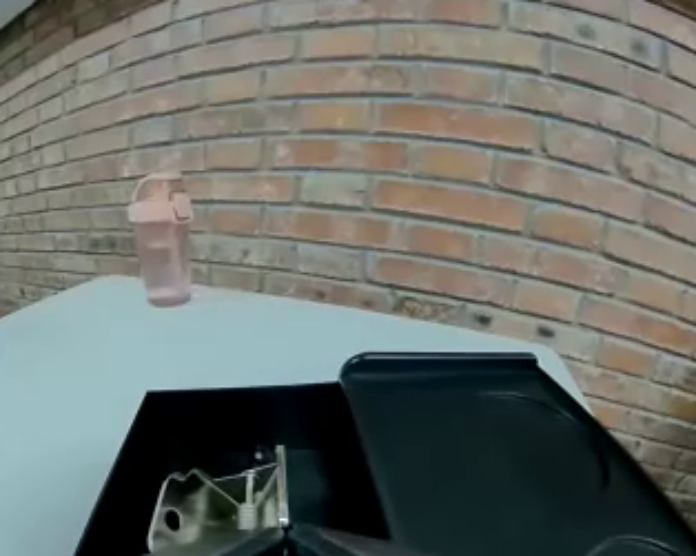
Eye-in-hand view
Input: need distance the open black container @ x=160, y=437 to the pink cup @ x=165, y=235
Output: Straight line: 0.338 meters.
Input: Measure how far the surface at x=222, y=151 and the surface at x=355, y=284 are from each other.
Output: Around 0.347 meters.
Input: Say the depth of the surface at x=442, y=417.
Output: 0.172 meters, roughly.
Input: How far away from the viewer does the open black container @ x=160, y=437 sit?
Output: I'd estimate 0.172 meters.
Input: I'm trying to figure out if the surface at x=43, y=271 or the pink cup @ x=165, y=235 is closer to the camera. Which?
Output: The pink cup @ x=165, y=235, I think.
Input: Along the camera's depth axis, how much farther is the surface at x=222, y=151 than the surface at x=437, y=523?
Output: Roughly 0.490 meters.
